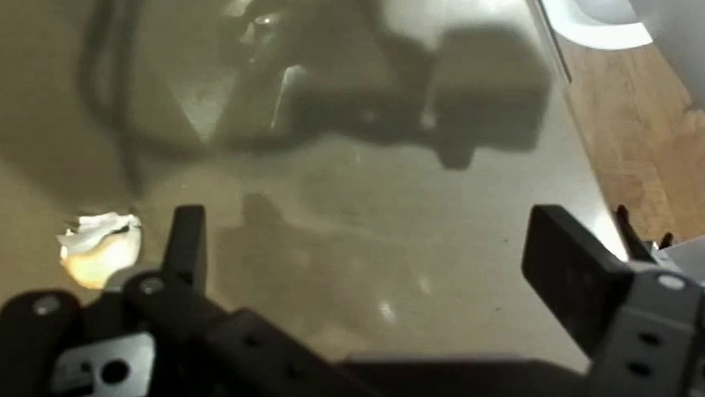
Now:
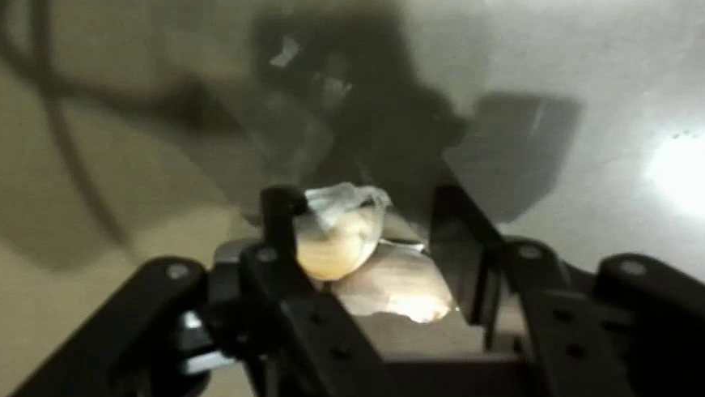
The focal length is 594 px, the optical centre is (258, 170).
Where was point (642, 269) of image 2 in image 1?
on the gripper
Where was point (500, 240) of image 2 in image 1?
on the gripper
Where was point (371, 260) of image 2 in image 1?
hidden
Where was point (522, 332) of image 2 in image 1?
on the gripper
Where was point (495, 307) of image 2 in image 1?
on the gripper
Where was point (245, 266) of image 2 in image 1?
on the gripper
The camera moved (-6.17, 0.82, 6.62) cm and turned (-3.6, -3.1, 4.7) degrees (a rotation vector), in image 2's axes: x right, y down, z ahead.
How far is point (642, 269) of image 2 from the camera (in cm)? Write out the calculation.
Same point in image 1: it moves with the camera, so can't triangulate
Estimated depth ~ 11.8 cm
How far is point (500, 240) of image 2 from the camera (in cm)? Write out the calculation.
Same point in image 1: it moves with the camera, so can't triangulate
Estimated depth ~ 13.6 cm
